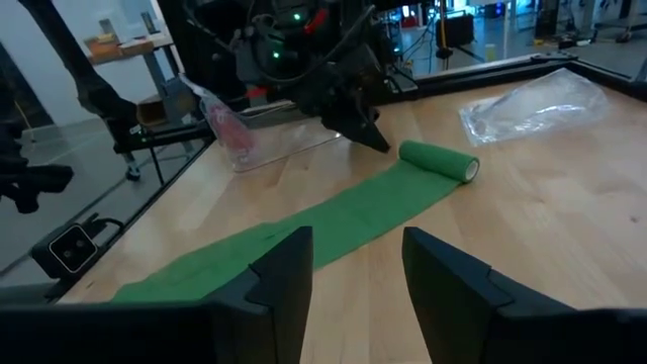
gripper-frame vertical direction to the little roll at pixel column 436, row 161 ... Down.
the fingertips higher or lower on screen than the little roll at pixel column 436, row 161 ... Lower.
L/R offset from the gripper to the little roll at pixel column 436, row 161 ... Right 0.119 m.
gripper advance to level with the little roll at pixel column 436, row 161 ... 0.278 m.
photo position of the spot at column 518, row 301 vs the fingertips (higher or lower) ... Lower.
